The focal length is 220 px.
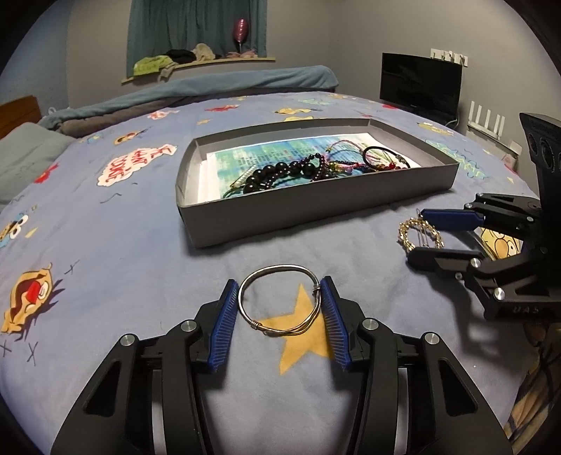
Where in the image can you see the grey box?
(316, 214)

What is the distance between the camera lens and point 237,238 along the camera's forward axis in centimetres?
15.2

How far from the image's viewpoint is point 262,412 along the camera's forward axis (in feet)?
0.24

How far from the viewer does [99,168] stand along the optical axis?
296mm

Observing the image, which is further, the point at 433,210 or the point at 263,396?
the point at 433,210

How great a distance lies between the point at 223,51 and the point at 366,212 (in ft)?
9.42

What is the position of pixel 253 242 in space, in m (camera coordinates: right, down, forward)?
(-0.019, 0.008, 0.150)

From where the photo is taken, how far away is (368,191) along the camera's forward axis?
15.9 centimetres

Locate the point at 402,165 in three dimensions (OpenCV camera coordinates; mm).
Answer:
(161, -87, 243)

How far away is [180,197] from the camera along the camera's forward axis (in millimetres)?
146

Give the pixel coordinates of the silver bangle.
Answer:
[281, 268]

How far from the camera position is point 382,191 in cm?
16.5

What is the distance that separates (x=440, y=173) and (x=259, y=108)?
0.59m

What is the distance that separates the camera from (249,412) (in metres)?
0.07

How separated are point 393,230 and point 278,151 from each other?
0.19 metres

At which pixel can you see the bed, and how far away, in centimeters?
(123,245), 14.9 centimeters

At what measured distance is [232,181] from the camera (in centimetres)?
21.9

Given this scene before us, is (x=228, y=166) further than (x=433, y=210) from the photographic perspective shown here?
Yes

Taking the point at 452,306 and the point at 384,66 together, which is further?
the point at 384,66

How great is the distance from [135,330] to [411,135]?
0.37m
